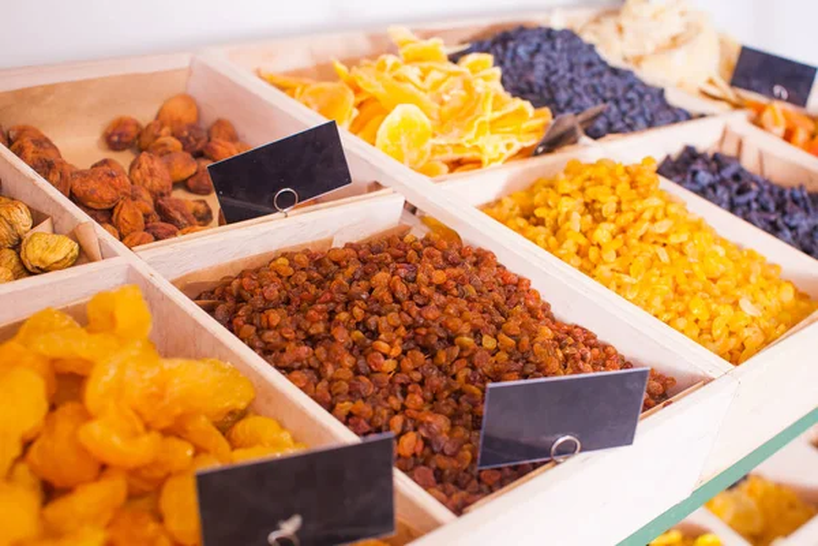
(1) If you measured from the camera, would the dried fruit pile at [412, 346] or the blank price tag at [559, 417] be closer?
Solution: the blank price tag
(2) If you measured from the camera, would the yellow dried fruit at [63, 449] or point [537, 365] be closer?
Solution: the yellow dried fruit at [63, 449]
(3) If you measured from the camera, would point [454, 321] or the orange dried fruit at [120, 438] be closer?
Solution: the orange dried fruit at [120, 438]
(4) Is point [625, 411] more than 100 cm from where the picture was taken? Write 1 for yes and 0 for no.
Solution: 0
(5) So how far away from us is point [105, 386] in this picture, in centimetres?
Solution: 66.1 cm
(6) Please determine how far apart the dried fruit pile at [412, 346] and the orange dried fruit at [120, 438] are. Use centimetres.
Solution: 23.2 cm
